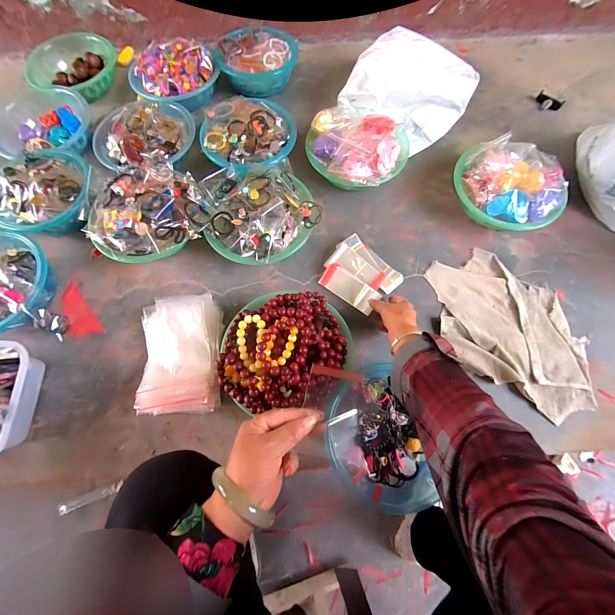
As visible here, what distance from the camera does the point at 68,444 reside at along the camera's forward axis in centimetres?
54.5

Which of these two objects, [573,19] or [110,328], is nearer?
[110,328]

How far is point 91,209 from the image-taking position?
1.976 feet

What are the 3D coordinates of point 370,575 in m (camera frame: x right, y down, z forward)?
(0.136, 0.584, 0.618)

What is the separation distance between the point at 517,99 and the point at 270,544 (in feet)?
4.48

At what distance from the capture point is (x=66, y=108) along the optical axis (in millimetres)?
728

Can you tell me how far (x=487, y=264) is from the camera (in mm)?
643

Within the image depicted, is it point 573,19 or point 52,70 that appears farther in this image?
point 573,19

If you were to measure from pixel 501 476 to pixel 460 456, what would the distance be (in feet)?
0.17

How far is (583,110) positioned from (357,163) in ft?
2.49

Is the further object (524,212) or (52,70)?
(52,70)

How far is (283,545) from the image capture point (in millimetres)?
644

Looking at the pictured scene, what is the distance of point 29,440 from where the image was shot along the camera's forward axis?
21.83 inches

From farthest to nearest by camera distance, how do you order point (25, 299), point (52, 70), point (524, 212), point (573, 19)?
point (573, 19) > point (52, 70) > point (524, 212) > point (25, 299)

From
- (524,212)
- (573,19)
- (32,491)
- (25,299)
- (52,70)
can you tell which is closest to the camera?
(25,299)

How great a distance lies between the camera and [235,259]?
584mm

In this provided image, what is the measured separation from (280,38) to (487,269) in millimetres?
843

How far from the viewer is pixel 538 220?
1.991 ft

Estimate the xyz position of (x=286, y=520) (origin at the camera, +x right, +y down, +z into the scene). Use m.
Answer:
(-0.050, 0.497, 0.663)

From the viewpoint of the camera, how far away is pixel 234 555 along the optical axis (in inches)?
10.29

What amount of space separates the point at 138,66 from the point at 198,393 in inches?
34.03

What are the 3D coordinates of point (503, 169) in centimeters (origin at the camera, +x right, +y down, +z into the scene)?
(42.3, -29.8, 61.5)

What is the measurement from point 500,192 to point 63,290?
0.98 meters
